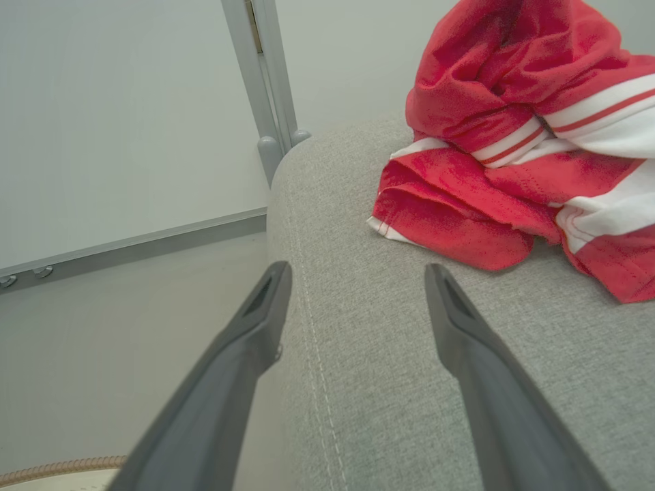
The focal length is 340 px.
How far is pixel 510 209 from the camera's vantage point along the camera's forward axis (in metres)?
0.175

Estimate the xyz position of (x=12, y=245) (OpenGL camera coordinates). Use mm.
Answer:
(-646, 1, -693)

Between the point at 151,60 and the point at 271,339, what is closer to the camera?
the point at 271,339

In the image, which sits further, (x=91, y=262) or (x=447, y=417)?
(x=91, y=262)

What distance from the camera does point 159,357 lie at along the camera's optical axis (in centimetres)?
60.0

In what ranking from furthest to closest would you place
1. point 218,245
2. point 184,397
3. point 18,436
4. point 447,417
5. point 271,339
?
point 218,245, point 18,436, point 447,417, point 271,339, point 184,397

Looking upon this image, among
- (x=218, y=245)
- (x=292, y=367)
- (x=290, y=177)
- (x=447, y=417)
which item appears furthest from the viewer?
(x=218, y=245)

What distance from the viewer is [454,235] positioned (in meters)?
0.195

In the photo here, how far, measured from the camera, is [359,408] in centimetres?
17.2

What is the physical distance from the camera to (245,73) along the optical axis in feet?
1.917

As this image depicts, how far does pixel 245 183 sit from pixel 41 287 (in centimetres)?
53.8

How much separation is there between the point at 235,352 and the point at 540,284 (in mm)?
175

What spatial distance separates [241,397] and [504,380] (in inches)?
2.17

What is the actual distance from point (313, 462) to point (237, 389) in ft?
0.453

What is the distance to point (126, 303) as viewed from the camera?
0.709 m

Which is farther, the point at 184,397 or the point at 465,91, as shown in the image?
the point at 465,91

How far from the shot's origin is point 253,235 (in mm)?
811

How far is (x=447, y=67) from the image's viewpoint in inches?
7.09

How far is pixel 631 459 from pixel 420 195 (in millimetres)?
153

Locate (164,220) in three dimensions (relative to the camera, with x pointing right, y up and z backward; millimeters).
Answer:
(-350, 53, -734)

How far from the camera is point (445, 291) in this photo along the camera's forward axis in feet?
0.307

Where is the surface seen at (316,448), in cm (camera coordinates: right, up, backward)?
(-0.6, -10.9, -17.9)

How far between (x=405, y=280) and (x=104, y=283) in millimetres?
777
